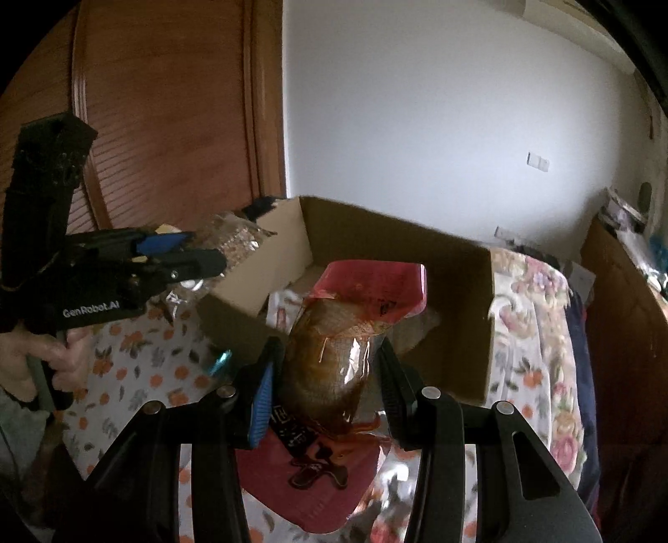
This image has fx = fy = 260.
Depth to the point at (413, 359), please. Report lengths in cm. That's 30.6 centimeters.
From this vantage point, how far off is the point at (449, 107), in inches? 50.6 inches.
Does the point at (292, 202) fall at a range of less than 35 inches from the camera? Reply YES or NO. YES
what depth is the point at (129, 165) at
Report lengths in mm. About 544 millimeters.
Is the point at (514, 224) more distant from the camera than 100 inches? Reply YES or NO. NO
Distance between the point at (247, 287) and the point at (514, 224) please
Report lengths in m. 1.916 meters or so.
